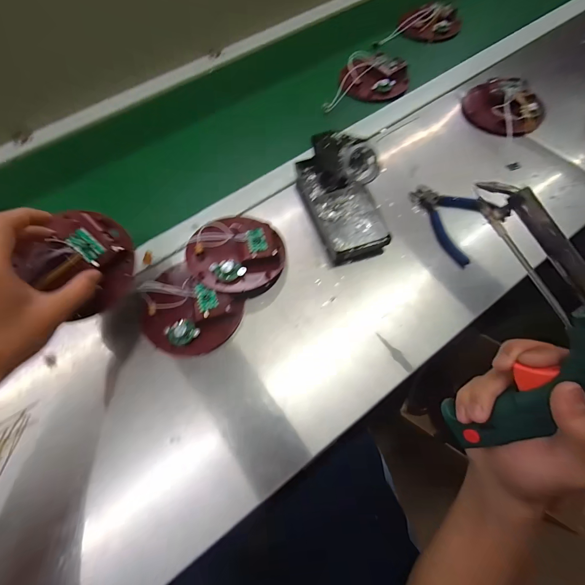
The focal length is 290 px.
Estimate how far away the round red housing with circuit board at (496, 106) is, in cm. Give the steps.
Endpoints: (461, 107), (545, 107)
True size ≈ 13.6 cm
Size in pixels = 545 - 461 = 84 px
Distance = focal length × true size / size in pixels = 290 × 13.6 / 84 = 47.0 cm
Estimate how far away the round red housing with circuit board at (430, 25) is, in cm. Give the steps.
Endpoints: (398, 30), (461, 19)
True size ≈ 13.0 cm
Size in pixels = √((461 - 398)² + (30 - 19)²) = 64 px
Distance = focal length × true size / size in pixels = 290 × 13.0 / 64 = 58.9 cm
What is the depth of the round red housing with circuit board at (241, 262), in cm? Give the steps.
Endpoints: (184, 257), (285, 257)
True size ≈ 12.7 cm
Size in pixels = 285 - 184 = 101 px
Distance = focal length × true size / size in pixels = 290 × 12.7 / 101 = 36.5 cm
